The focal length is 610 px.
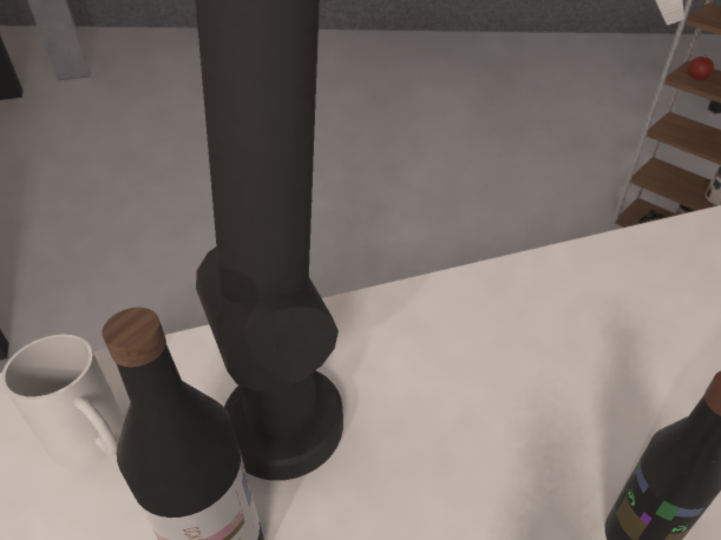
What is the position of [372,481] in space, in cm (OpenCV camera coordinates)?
(1.2, 20.9, 59.9)

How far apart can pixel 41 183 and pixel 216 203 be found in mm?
1911

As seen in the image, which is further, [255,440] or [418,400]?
[418,400]

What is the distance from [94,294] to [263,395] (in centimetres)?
130.2

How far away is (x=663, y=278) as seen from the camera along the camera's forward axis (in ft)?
2.641

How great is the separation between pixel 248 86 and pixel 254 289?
0.524 ft

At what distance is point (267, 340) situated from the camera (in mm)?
474

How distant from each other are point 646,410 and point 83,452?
23.01 inches

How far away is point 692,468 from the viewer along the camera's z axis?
16.86 inches

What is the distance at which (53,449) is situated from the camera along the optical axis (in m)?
0.602

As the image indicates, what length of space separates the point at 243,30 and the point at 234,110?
5.0 cm

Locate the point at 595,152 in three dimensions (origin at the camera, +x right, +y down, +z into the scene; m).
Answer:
(0.883, -0.442, 2.210)

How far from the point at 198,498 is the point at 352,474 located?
0.220 metres

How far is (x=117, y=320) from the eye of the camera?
35.4 cm

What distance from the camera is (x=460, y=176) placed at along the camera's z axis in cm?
209.7

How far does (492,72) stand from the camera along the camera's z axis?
8.912ft

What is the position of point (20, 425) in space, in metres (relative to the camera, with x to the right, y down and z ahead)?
(-0.350, 0.161, 0.659)

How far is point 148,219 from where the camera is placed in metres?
1.928

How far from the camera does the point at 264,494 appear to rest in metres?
0.593
